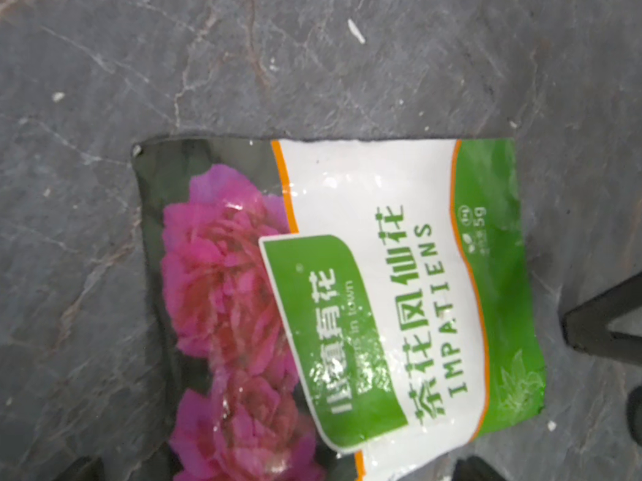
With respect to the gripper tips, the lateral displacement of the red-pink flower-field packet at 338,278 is 19 mm right.
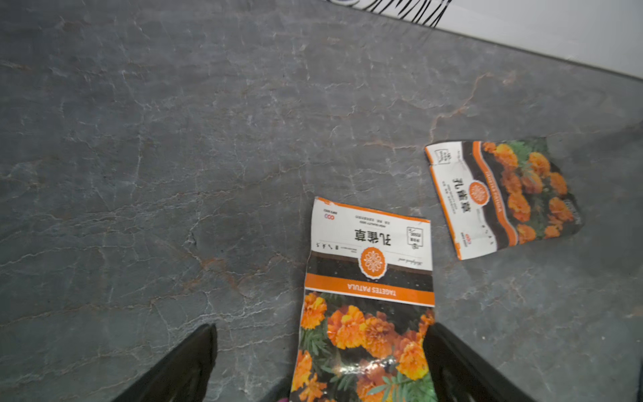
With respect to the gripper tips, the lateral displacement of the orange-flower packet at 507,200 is 201 mm right.
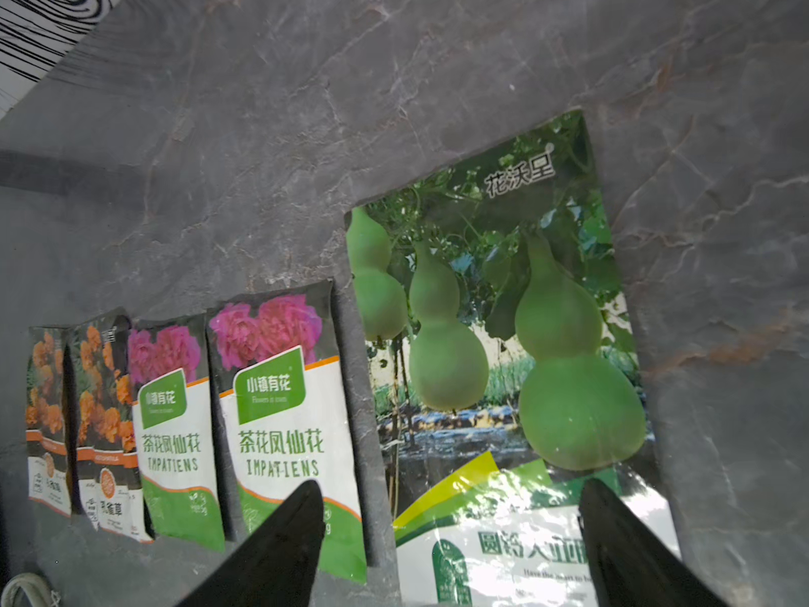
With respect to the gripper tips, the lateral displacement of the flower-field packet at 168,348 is 206 mm left.
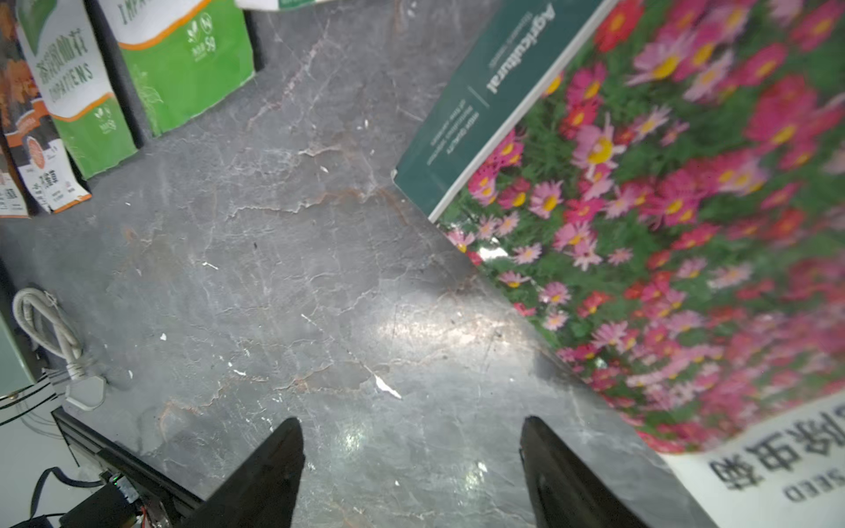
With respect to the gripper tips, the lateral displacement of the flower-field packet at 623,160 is 57 mm right.
